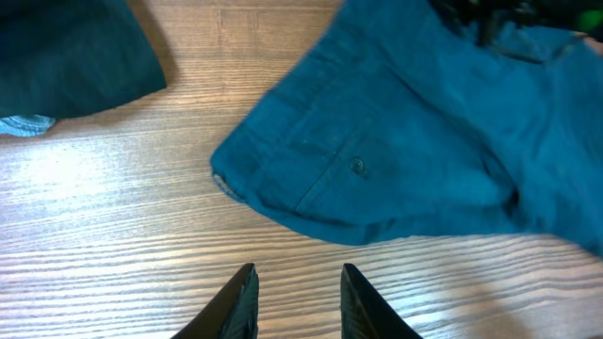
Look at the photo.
1. depth of the spot at (x=508, y=170)
Roughly is fine.
368 mm.
2. Is the spot at (x=569, y=228) more remote from the camera than the spot at (x=264, y=260)? (yes/no)
Yes.
3. Tell me which of the spot at (x=412, y=147) and the spot at (x=49, y=83) is more distant from the lens.
The spot at (x=412, y=147).
4. Camera distance of the spot at (x=434, y=322)? Roughly is fine.
359 mm.
5. distance from camera to the spot at (x=523, y=264)? Roughly is fine.
396 mm.
